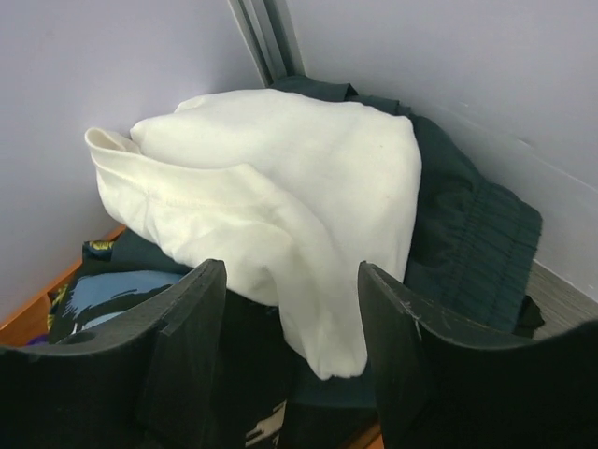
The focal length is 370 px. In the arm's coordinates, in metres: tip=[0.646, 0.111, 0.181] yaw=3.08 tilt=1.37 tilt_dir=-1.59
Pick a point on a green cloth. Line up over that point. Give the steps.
Green cloth: at (476, 234)
Going straight down, the gripper lands at: (305, 295)
Error right in the image: about 0.090 m
Error up in the image: about 0.034 m
Image right, in the arm's axes = (cos(yaw), sin(yaw)) = (cos(3.08), sin(3.08)) = (-0.998, 0.062)
Image up, in the arm's axes = (-sin(yaw), cos(yaw)) = (-0.062, -0.998)
Move = error right * image right + error up * image up = 0.090 * (-0.998, 0.062) + 0.034 * (-0.062, -0.998) = (-0.092, -0.028) m
New position = tip + move = (0.646, 0.111) + (-0.092, -0.028) = (0.554, 0.083) m
Length of the move = sqrt((-0.092)^2 + (-0.028)^2) = 0.096 m
Already lined up (within 0.02 m)? 0.096 >= 0.02, so no
